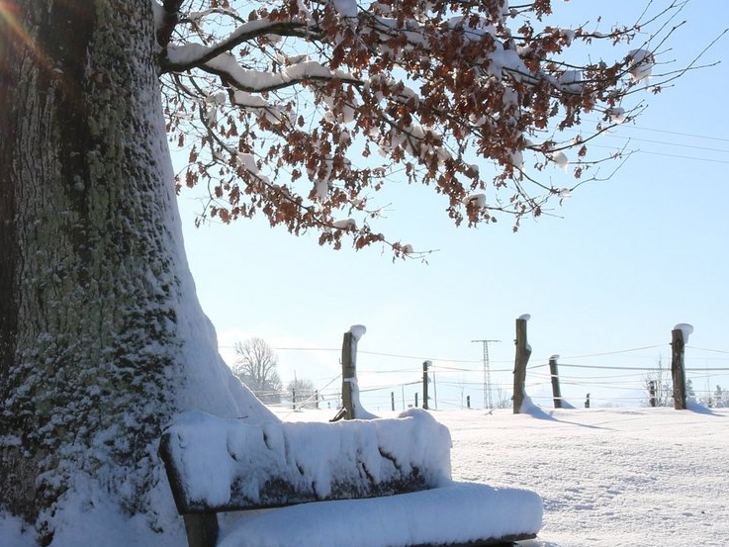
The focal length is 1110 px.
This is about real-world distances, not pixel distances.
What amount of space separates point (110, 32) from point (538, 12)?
2.45 metres

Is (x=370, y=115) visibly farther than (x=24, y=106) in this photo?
Yes

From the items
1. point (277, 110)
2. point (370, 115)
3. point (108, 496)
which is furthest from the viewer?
point (277, 110)

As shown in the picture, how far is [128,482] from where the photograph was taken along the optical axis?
4.32 meters

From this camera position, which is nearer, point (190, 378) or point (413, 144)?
point (190, 378)

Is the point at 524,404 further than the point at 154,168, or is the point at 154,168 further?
the point at 524,404

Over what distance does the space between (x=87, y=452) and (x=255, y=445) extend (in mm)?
1077

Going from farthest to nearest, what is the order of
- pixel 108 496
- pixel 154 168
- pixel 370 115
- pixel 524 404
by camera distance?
pixel 524 404, pixel 370 115, pixel 154 168, pixel 108 496

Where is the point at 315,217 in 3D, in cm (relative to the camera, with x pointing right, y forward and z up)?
(-39, 861, 43)

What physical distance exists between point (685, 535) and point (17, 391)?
2.78 m

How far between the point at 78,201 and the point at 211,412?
1.09 meters

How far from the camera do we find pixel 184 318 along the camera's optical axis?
489cm

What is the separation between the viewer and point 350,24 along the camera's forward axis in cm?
591

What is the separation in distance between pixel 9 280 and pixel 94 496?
41.5 inches

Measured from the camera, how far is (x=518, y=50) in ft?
20.5

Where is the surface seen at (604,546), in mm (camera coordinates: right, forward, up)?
(910, 4575, -1065)

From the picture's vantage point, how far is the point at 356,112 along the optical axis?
267 inches

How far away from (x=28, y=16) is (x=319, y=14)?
1745 millimetres

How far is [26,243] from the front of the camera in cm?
465

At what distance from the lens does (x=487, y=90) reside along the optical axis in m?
6.08

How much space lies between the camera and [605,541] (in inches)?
185

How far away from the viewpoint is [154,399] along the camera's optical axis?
4576 millimetres

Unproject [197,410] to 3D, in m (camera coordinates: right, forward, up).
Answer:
(-0.66, 4.40, -0.55)
